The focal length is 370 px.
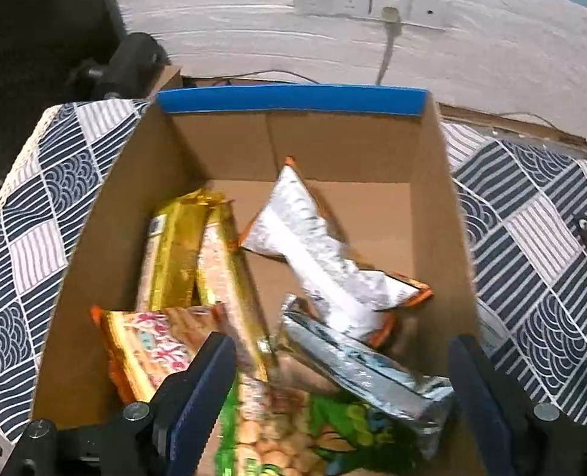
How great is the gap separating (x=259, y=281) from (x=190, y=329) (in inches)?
3.87

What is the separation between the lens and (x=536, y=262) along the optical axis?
27.4 cm

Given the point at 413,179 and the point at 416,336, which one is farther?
the point at 413,179

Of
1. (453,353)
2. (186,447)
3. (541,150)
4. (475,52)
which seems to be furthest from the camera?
(475,52)

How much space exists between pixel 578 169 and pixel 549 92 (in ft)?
1.908

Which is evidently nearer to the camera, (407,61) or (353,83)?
(407,61)

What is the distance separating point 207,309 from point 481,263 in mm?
215

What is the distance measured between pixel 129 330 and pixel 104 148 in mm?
298

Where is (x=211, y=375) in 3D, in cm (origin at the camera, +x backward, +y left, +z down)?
(-9.5, 2.3, 3.7)

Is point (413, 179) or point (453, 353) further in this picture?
point (413, 179)

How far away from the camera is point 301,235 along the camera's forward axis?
24.1cm

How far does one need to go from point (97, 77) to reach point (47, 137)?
1.510 ft

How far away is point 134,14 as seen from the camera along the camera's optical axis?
2.584 ft

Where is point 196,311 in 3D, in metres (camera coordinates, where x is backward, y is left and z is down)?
(-0.226, 0.063, 0.046)

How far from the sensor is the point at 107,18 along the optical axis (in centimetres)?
75.4

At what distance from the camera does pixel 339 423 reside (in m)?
0.186

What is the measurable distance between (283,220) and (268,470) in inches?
6.29

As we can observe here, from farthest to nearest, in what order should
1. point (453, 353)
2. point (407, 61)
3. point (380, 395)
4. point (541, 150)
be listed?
point (407, 61) > point (541, 150) > point (380, 395) > point (453, 353)

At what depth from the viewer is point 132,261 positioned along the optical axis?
0.852 ft

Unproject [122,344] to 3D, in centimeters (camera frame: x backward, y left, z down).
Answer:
(-18.4, 9.7, 5.9)

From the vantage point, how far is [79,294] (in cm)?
20.0

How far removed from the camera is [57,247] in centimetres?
34.1

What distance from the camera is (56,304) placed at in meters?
0.178
